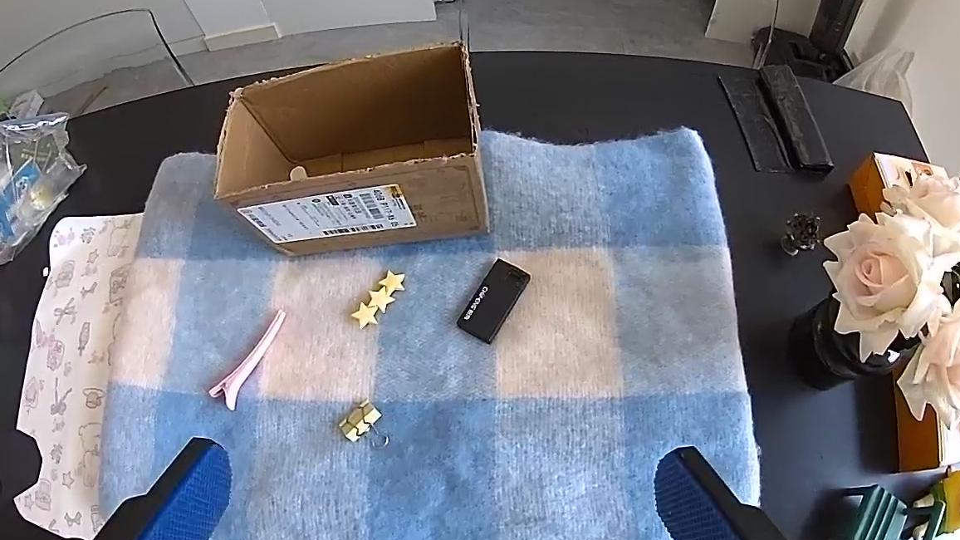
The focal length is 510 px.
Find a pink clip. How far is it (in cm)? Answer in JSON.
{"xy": [232, 381], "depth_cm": 41.4}
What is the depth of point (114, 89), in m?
1.75
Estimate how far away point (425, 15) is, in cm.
159.0
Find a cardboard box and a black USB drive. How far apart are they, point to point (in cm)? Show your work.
Cardboard box: pixel (385, 134), depth ≈ 45.9 cm
Black USB drive: pixel (501, 287), depth ≈ 42.2 cm
Gap in the image plane ≈ 17.7 cm
Depth gap = 45.9 − 42.2 = 3.7 cm
Distance = √(gap in the image plane² + depth gap²) = √(17.7² + 3.7²) = 18.1 cm
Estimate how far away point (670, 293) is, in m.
0.41
